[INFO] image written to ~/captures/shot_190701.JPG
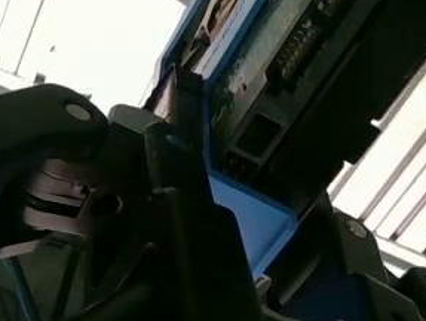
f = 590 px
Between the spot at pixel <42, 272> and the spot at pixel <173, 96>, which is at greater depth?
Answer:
spot at pixel <42, 272>
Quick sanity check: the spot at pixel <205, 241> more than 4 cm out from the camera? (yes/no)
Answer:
yes
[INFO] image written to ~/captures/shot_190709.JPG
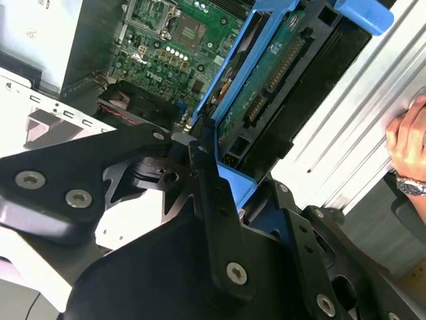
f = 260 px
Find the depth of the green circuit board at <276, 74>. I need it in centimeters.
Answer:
11.7
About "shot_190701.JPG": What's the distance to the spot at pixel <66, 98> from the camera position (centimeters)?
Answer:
11.5
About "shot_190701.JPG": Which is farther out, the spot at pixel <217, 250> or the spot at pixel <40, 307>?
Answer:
spot at pixel <40, 307>
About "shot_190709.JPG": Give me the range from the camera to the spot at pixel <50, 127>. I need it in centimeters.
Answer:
44.3
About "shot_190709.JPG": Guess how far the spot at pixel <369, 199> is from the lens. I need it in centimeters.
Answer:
162.3
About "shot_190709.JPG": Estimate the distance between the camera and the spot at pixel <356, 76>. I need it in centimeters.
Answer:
43.2
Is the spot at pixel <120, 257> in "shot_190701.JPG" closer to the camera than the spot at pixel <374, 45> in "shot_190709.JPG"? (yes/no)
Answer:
yes
